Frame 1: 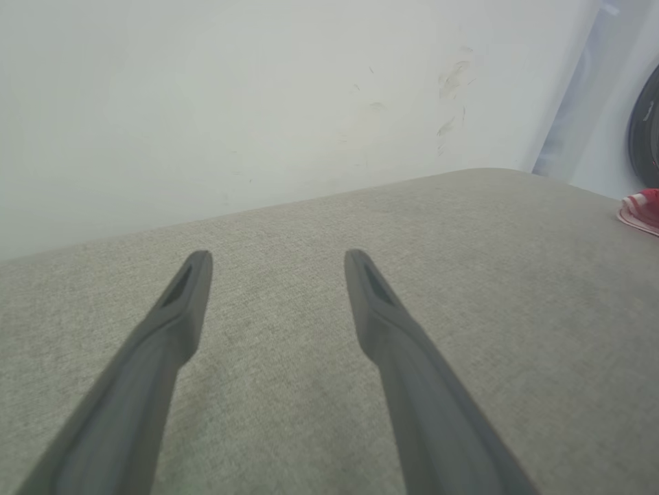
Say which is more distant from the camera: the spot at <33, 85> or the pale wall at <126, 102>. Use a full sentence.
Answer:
Between the pale wall at <126, 102> and the spot at <33, 85>, the one that lies farther from the camera is the pale wall at <126, 102>.
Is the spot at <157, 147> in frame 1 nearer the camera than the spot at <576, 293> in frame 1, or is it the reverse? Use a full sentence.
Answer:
Between the spot at <576, 293> in frame 1 and the spot at <157, 147> in frame 1, the nearer to the camera turns out to be the spot at <576, 293> in frame 1.
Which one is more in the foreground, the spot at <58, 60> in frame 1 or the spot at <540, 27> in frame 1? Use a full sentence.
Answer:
The spot at <58, 60> in frame 1 and the spot at <540, 27> in frame 1 differ in depth, and the closer of them is the spot at <58, 60> in frame 1.
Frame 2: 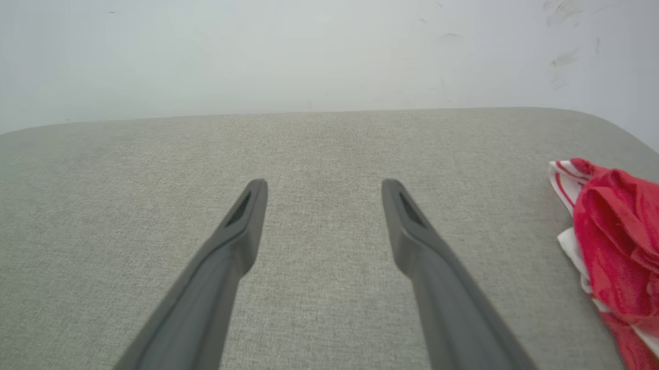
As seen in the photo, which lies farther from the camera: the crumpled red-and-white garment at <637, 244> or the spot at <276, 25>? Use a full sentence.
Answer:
Between the crumpled red-and-white garment at <637, 244> and the spot at <276, 25>, the object deeper in the scene is the spot at <276, 25>.
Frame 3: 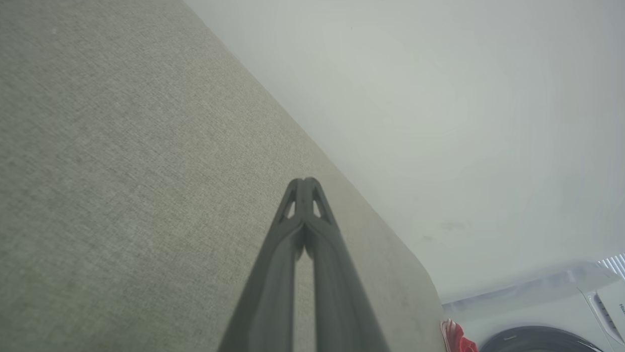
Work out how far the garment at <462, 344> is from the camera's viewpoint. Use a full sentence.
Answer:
The estimated depth of the garment at <462, 344> from the camera is 49.8 centimetres.
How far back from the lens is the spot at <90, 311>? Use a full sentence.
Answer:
The photo places the spot at <90, 311> at a depth of 12.5 centimetres.
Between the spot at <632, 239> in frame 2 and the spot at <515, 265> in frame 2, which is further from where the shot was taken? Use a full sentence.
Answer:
Comparing the spot at <515, 265> in frame 2 with the spot at <632, 239> in frame 2, the object at greater depth is the spot at <515, 265> in frame 2.
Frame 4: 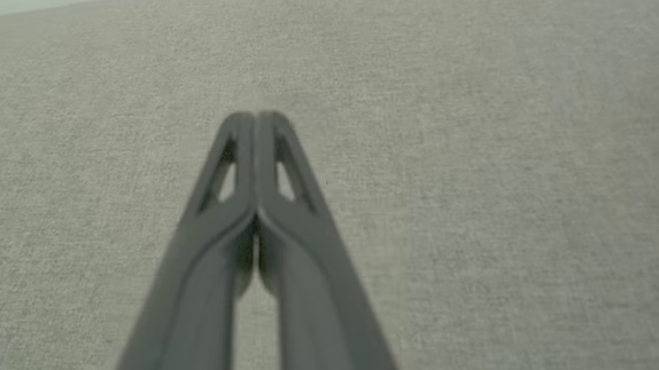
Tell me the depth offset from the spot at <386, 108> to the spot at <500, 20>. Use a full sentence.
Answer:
Along the viewing axis, the spot at <500, 20> lies beyond the spot at <386, 108> by 5.6 centimetres.
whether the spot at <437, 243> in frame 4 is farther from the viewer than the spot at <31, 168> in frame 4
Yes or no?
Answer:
No
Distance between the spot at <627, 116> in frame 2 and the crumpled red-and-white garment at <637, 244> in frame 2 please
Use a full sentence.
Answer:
The direct distance between the spot at <627, 116> in frame 2 and the crumpled red-and-white garment at <637, 244> in frame 2 works out to 60.2 centimetres.
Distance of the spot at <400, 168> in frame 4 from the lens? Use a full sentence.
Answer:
The spot at <400, 168> in frame 4 is at a depth of 28.9 centimetres.
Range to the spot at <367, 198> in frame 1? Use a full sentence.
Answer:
From where the picture was taken, the spot at <367, 198> in frame 1 is about 37.1 centimetres away.
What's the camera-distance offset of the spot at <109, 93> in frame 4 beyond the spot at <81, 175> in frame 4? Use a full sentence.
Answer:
Compared with the spot at <81, 175> in frame 4, the spot at <109, 93> in frame 4 is farther from the lens by 5.6 centimetres.
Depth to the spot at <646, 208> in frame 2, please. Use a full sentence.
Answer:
Seen from the camera, the spot at <646, 208> in frame 2 lies at a depth of 17.6 centimetres.
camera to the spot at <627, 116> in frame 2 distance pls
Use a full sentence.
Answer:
The spot at <627, 116> in frame 2 appears at a camera distance of 56.1 centimetres.
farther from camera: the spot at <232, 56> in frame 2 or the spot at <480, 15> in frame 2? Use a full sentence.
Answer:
Between the spot at <232, 56> in frame 2 and the spot at <480, 15> in frame 2, the greater distance from the camera belongs to the spot at <232, 56> in frame 2.
